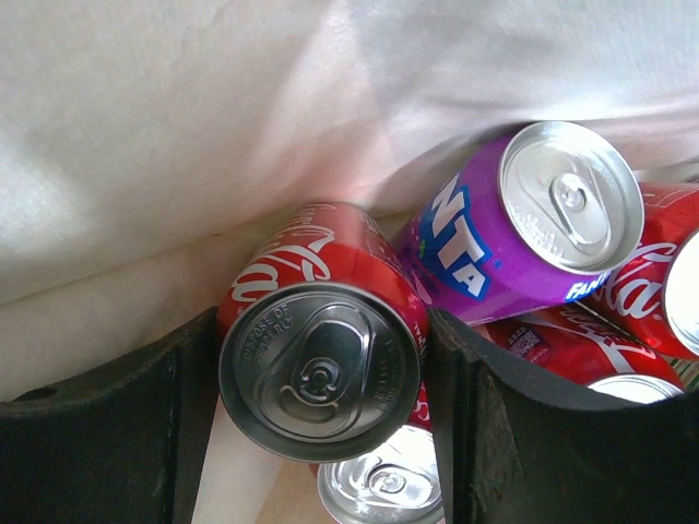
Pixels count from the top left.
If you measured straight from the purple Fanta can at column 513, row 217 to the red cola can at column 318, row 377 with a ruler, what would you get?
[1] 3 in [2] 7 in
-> [1] 3 in
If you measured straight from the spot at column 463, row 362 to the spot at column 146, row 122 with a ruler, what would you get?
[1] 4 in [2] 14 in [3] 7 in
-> [1] 4 in
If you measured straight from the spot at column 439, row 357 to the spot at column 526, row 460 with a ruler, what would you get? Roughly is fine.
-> 2 in
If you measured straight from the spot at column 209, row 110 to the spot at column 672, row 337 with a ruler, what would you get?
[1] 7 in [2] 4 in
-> [1] 7 in
